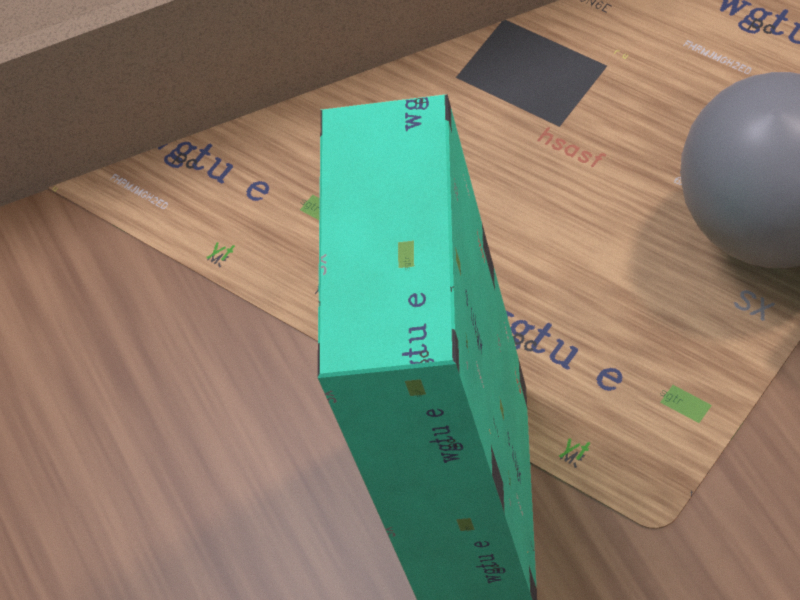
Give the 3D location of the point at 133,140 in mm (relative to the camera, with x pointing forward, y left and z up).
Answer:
(771, 103, 62)

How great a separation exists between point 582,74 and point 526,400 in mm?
143

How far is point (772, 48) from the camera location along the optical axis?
0.75m

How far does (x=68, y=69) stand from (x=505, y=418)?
22.8 cm

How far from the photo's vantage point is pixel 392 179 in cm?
53.9

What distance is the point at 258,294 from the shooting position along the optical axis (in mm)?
734

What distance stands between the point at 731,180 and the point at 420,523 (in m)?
0.16

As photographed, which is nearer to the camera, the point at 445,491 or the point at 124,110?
the point at 445,491

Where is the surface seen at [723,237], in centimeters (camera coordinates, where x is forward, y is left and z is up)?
(66.9, -10.8, 2.1)

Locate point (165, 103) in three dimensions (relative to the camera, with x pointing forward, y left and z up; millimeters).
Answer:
(760, 89, 75)

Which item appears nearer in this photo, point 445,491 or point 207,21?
point 445,491

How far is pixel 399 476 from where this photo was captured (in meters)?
0.56

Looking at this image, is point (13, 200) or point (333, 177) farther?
point (13, 200)

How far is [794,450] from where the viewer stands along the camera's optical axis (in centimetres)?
66.3

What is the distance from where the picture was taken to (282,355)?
0.72 m

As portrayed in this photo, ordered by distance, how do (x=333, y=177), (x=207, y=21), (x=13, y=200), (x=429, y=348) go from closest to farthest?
(x=429, y=348) → (x=333, y=177) → (x=207, y=21) → (x=13, y=200)

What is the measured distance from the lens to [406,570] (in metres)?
0.61

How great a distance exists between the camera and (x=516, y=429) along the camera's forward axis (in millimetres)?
642

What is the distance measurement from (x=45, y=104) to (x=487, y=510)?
26.2 cm

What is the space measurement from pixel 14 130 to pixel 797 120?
29.0cm

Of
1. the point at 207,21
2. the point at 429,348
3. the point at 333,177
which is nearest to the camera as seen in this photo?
the point at 429,348

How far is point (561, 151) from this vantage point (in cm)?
74.2

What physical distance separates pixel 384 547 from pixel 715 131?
178 mm
